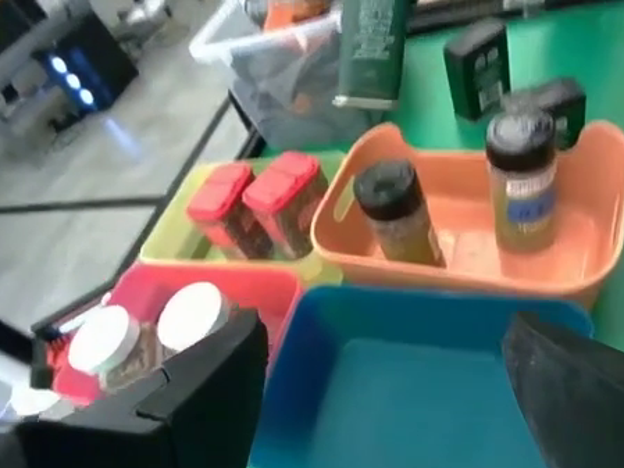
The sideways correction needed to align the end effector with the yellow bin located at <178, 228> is 18 cm to the left.
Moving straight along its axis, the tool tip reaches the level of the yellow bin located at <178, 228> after 34 cm.
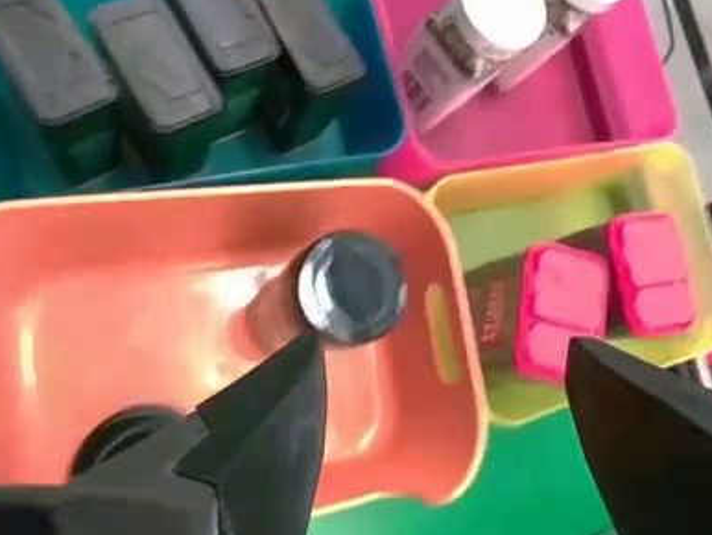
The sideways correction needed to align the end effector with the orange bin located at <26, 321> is 18 cm to the left.
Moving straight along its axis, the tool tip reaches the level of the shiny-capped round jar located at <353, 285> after 11 cm.
